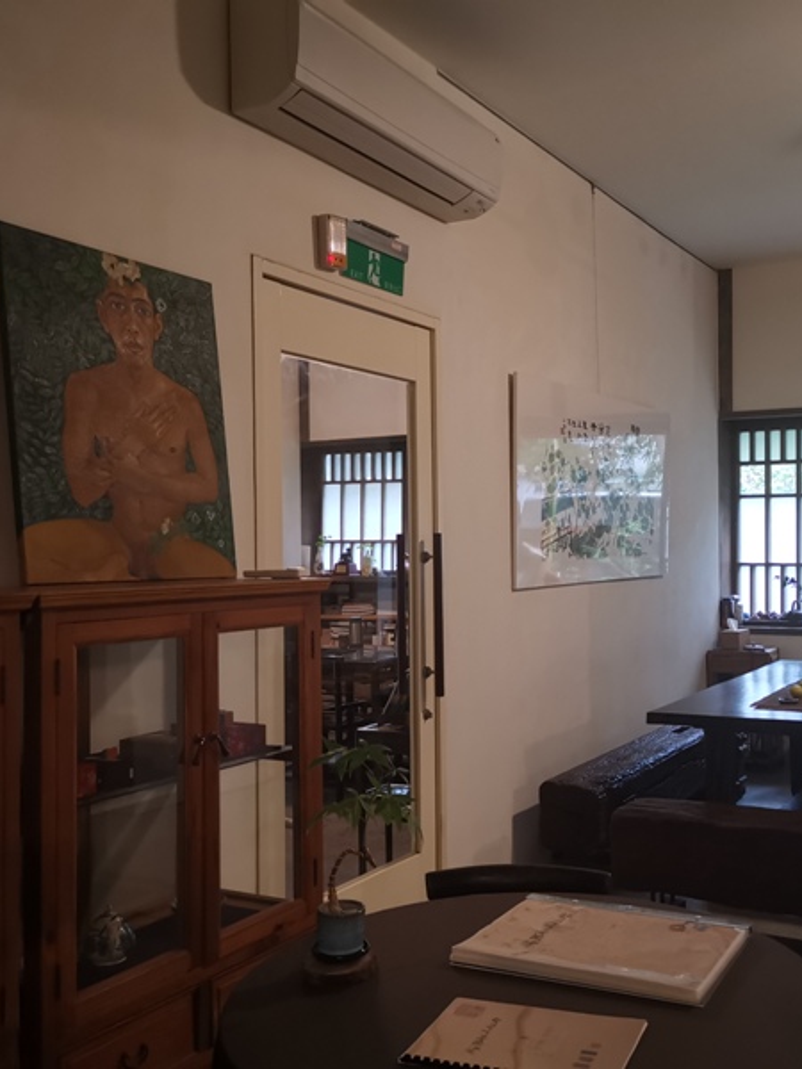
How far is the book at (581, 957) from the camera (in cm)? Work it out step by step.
Edge pixels: (480, 928), (727, 970)
Physical size ≈ 34.1 cm
Apparent size = √((727 − 480)² + (970 − 928)²) = 251 px
Focal length ≈ 1110 px
Depth = focal length × physical size ÷ apparent size = 1110 × 34.1 ÷ 251 = 150.8 cm
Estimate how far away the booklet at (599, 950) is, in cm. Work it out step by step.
Edge pixels: (481, 928), (729, 968)
Physical size ≈ 34.2 cm
Apparent size = √((729 − 481)² + (968 − 928)²) = 251 px
Depth = focal length × physical size ÷ apparent size = 1110 × 34.2 ÷ 251 = 151.2 cm
